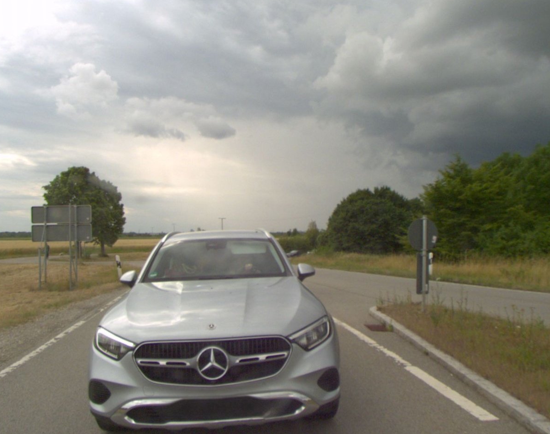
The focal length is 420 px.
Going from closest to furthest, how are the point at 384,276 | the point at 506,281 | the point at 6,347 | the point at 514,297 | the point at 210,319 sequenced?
the point at 210,319 → the point at 6,347 → the point at 514,297 → the point at 506,281 → the point at 384,276

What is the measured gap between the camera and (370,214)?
42046mm

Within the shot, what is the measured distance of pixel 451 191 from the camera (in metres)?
25.2

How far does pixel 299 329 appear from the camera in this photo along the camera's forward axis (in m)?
3.07

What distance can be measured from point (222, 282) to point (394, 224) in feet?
123

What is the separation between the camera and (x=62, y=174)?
3714 cm

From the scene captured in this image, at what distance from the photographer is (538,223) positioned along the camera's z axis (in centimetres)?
2443

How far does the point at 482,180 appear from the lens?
2587 cm

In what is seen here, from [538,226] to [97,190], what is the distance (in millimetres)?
33447

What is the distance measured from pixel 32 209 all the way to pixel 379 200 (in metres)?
34.8

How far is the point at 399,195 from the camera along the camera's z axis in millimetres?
51864

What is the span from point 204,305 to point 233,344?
34.4 inches

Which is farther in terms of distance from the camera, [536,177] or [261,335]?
[536,177]

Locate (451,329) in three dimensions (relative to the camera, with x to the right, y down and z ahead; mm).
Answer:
(2726, 1760, 6634)

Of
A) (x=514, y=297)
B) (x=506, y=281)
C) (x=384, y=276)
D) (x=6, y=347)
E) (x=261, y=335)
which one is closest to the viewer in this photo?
(x=261, y=335)

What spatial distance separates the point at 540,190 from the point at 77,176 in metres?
35.4

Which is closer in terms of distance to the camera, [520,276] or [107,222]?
[520,276]

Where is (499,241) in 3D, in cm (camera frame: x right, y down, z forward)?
(1132, 132, 2212)

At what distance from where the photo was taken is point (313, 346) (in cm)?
293

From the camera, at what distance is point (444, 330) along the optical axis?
6463 mm

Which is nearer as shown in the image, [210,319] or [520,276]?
[210,319]

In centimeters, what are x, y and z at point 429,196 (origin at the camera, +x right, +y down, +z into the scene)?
(916, -118, 2608)

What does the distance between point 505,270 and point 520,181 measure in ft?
50.9
